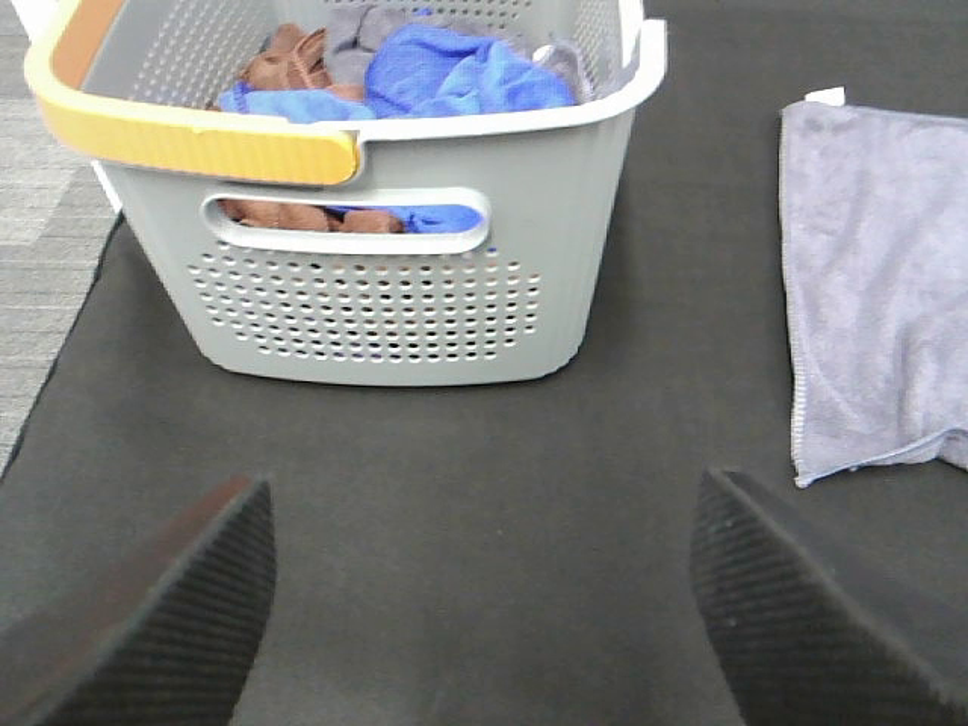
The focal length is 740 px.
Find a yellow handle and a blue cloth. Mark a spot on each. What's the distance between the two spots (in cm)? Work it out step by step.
Yellow handle: at (112, 129), depth: about 28.2 cm
Blue cloth: at (428, 71), depth: about 50.7 cm
Offset in the image plane: about 14.3 cm
Depth offset = 50.7 - 28.2 = 22.5 cm
Straight-line distance = sqrt(offset in the image plane^2 + depth offset^2) = sqrt(14.3^2 + 22.5^2) = 26.7 cm
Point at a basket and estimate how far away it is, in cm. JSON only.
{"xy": [486, 303], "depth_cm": 36.5}
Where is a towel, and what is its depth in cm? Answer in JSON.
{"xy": [874, 180], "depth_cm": 54.6}
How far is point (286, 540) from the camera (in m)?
0.375
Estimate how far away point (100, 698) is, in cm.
6.8
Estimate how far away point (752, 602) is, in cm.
10.0
